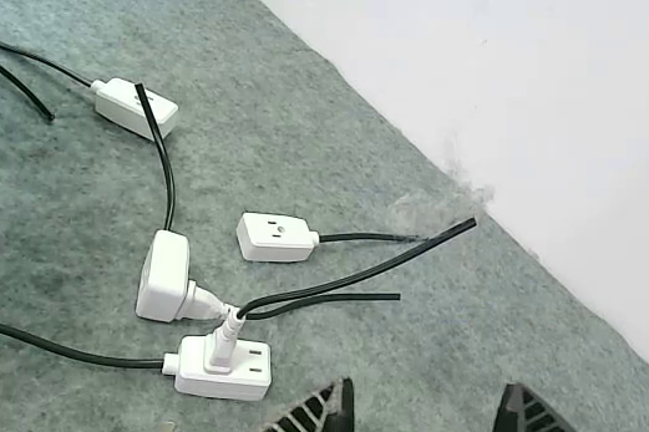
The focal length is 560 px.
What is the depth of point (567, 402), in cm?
47.1
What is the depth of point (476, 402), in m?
0.417
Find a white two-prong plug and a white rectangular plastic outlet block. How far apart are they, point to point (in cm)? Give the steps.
White two-prong plug: at (217, 365), depth ≈ 30.0 cm
White rectangular plastic outlet block: at (165, 273), depth ≈ 31.1 cm
Difference across the image ≈ 5.9 cm
Depth difference = 31.1 - 30.0 = 1.1 cm
Straight-line distance = sqrt(difference across the image^2 + depth difference^2) = sqrt(5.9^2 + 1.1^2) = 6.0 cm
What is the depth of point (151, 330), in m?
0.320
